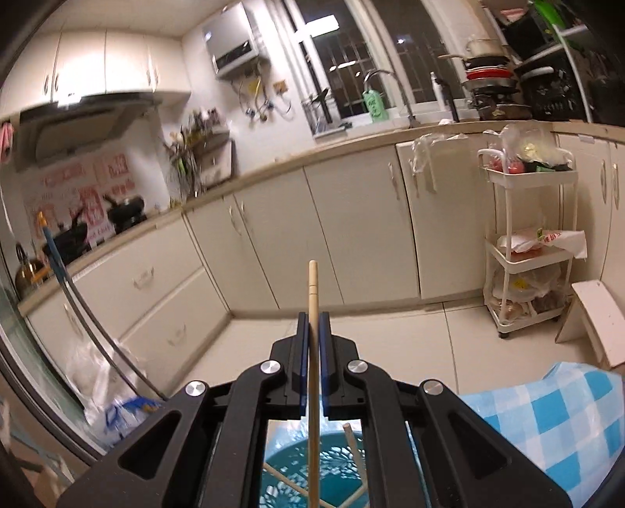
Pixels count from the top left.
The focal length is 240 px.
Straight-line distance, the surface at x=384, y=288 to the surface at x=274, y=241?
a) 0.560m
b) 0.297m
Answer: a)
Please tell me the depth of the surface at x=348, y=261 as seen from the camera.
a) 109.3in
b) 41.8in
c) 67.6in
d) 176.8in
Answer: b)
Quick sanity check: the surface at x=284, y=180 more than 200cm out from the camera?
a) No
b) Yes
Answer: a)
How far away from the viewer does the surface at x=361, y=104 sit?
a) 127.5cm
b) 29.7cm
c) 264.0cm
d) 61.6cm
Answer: a)
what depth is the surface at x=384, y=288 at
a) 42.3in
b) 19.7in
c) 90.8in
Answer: a)
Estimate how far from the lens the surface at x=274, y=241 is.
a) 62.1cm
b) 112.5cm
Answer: b)
